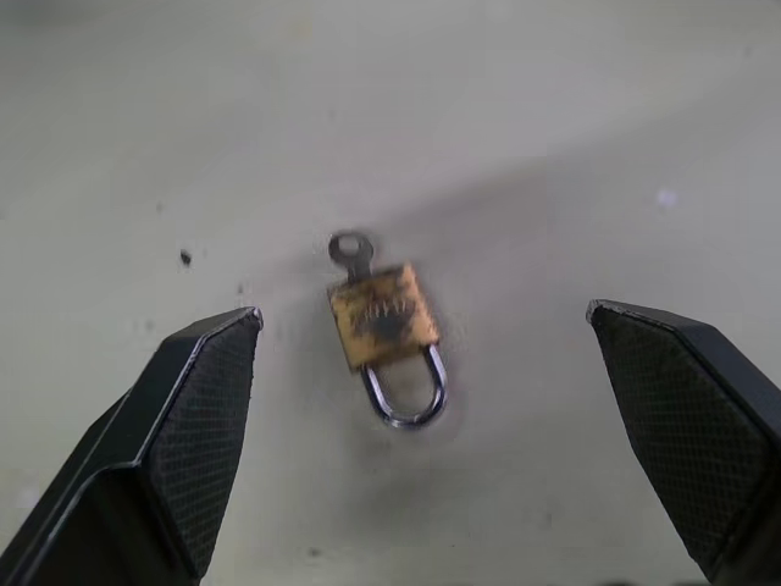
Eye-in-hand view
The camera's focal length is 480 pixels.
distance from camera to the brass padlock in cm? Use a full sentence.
Looking through the camera, the brass padlock is about 11.6 cm away.
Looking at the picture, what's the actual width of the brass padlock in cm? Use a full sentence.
The real-world width of the brass padlock is close to 2.2 cm.
